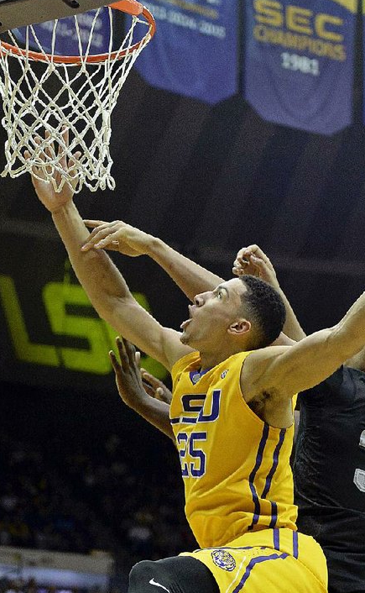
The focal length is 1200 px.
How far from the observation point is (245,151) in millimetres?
18736

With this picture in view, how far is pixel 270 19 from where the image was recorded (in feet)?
49.2

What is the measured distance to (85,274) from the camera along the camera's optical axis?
181 inches

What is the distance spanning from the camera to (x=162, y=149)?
726 inches

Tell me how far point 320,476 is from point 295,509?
0.25 meters

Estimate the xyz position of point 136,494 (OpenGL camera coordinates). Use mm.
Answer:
(-817, -3489, -21110)

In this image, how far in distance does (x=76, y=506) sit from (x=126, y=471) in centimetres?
142

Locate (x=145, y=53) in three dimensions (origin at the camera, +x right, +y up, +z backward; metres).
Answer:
(-0.41, 2.71, -13.65)

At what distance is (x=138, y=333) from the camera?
14.7ft

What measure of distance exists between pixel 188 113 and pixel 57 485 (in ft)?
22.5

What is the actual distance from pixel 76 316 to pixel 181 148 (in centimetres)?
353

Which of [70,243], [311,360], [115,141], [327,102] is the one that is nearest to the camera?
[311,360]

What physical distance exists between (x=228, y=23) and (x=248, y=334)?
1106 centimetres

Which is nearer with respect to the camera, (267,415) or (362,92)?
(267,415)

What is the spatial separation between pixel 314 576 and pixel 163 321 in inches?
687

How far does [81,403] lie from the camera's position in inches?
842

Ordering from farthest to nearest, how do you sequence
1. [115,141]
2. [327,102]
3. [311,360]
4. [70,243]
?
[115,141], [327,102], [70,243], [311,360]

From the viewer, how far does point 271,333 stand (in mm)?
4064

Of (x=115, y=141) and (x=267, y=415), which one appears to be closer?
(x=267, y=415)

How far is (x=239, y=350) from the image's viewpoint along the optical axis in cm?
402

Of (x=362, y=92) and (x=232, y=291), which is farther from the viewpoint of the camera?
(x=362, y=92)

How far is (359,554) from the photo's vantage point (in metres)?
3.88

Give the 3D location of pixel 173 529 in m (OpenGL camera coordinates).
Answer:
(-0.16, -4.04, -20.70)
